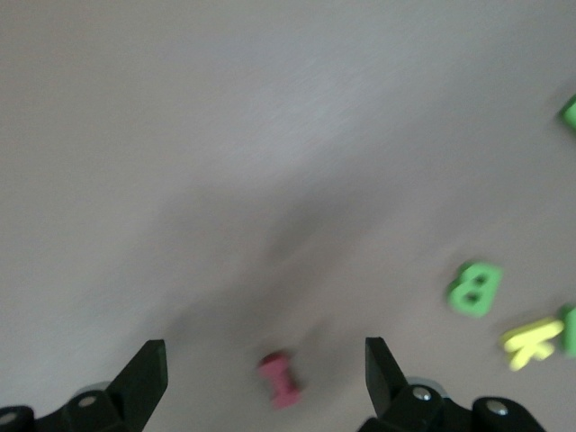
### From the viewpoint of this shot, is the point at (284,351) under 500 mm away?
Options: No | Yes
Yes

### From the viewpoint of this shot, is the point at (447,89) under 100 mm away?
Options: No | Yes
No

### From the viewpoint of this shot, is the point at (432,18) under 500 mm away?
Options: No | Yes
Yes

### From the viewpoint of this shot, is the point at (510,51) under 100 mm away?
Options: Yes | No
No

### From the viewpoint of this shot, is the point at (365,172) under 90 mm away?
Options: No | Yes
No

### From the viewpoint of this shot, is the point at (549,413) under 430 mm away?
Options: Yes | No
Yes

